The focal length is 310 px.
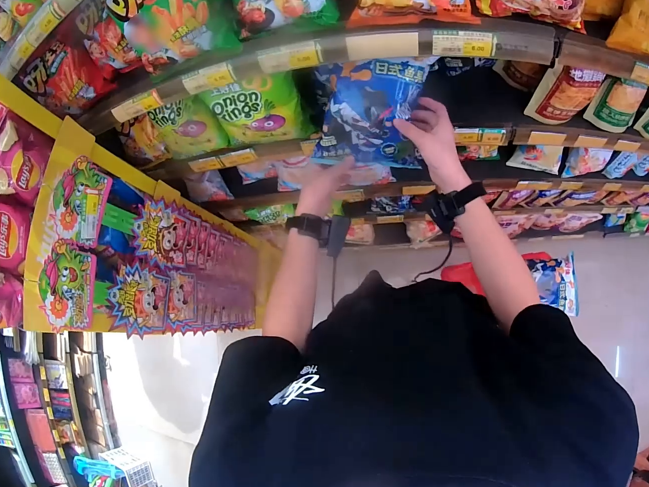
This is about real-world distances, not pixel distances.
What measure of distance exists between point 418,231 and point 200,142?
955mm

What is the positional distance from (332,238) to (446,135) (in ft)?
0.80

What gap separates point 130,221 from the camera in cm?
52.9

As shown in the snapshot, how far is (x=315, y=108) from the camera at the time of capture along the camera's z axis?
0.58 meters

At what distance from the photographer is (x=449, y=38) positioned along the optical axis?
294 millimetres

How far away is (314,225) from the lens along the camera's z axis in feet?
1.61

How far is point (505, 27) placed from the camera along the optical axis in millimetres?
262

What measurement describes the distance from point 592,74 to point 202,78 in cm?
63.5

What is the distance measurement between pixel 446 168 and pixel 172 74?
0.43m

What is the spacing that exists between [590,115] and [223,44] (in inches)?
27.50

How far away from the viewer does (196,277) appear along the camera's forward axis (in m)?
0.72

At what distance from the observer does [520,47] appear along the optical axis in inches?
10.83

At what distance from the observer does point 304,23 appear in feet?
1.00

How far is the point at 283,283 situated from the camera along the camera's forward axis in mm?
430

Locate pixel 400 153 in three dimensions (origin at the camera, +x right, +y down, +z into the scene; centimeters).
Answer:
(12.2, -14.8, 47.6)

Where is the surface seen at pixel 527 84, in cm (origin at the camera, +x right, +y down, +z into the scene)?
(40.4, -32.9, 46.3)

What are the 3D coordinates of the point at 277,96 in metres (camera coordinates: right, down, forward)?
(-0.078, -0.225, 0.433)
